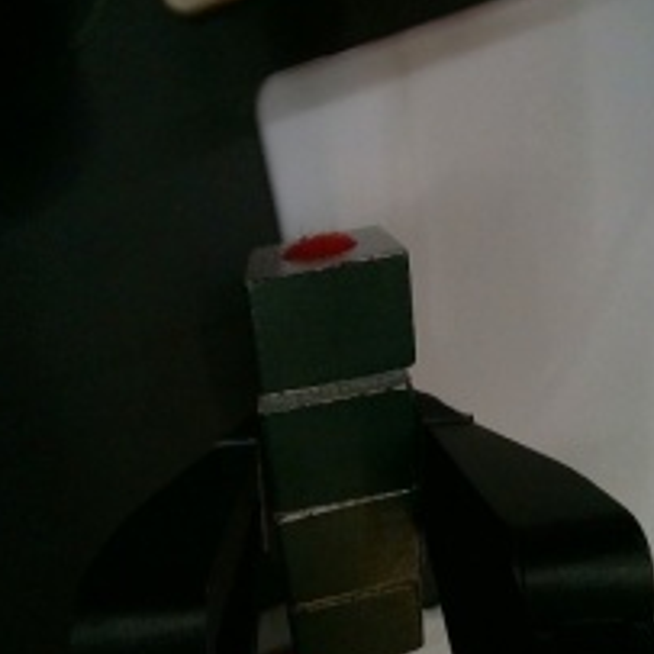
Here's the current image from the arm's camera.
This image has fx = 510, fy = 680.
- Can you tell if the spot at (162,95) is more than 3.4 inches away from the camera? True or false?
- true
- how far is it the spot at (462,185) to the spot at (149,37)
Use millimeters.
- approx. 101 millimeters
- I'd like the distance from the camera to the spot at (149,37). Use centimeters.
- approx. 14.8 centimeters
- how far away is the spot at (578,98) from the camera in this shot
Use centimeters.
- approx. 16.2 centimeters
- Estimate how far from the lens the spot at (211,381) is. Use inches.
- approx. 6.8 inches
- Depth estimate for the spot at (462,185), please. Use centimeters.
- approx. 16.4 centimeters
